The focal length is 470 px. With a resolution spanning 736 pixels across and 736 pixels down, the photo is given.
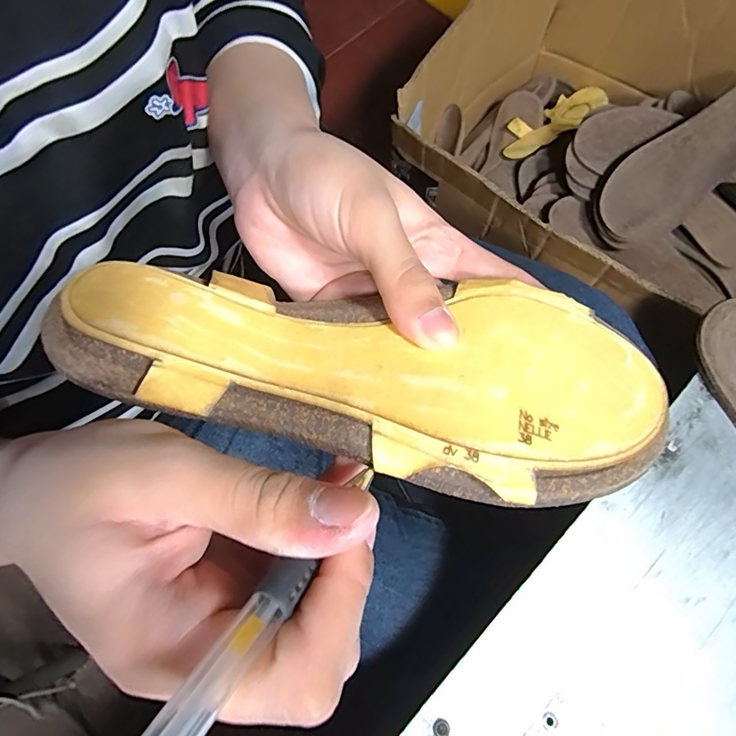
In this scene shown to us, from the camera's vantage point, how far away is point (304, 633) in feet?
0.333

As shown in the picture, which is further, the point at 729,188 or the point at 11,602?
the point at 11,602

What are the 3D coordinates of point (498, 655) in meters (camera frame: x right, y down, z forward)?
(0.087, 0.193, 0.313)

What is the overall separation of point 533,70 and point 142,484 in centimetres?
88.2

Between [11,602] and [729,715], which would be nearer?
[729,715]

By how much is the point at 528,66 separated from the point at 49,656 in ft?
3.895

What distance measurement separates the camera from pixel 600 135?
577 millimetres

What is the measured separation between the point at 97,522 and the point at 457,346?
118 millimetres

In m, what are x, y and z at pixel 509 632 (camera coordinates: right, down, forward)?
(0.096, 0.180, 0.317)

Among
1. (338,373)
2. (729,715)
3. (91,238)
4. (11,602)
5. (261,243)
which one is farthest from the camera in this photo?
(11,602)

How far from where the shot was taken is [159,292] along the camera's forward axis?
0.176 metres

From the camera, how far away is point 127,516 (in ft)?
0.389

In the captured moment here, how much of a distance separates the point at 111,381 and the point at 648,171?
0.629 m

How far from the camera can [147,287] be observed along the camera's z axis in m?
0.175

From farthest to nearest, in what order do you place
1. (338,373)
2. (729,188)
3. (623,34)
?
(623,34) > (729,188) > (338,373)

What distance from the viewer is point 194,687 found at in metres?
0.095

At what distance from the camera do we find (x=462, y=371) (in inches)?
6.21

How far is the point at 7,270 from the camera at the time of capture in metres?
0.196

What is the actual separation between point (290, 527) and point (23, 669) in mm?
875

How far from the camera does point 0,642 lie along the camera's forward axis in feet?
2.372

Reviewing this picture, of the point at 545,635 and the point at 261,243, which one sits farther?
the point at 545,635

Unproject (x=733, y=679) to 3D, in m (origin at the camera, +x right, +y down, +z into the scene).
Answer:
(0.240, 0.205, 0.307)

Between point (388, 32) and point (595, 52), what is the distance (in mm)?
638
